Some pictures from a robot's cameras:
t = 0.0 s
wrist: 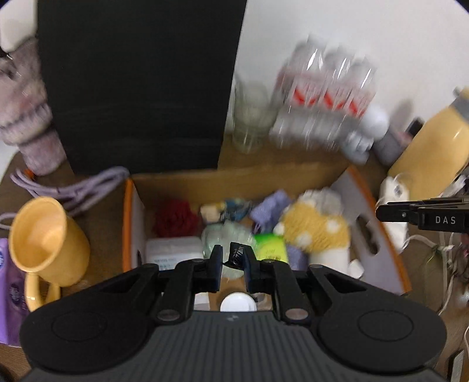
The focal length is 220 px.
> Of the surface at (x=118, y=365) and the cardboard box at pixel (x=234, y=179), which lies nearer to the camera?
surface at (x=118, y=365)
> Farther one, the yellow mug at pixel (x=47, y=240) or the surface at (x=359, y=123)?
surface at (x=359, y=123)
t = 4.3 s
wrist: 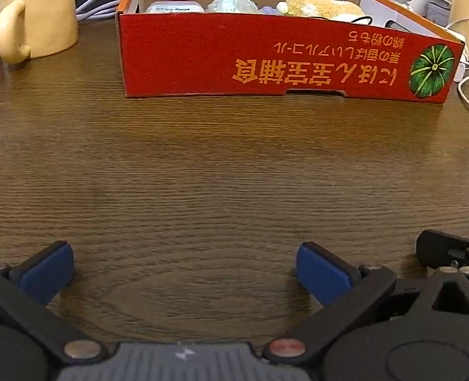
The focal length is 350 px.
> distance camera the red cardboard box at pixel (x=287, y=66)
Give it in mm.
265
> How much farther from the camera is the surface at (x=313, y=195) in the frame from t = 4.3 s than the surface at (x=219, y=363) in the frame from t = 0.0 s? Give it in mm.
160
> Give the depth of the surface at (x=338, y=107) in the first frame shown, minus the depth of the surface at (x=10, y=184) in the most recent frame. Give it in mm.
173
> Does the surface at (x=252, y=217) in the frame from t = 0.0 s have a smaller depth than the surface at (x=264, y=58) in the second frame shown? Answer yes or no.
no
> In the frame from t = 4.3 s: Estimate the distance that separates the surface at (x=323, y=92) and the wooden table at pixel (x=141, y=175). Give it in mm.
179
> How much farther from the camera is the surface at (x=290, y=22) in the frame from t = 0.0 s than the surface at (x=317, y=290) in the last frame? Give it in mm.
133
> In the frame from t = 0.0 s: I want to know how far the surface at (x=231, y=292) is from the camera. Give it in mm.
242
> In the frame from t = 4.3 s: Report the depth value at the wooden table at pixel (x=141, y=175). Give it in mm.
200
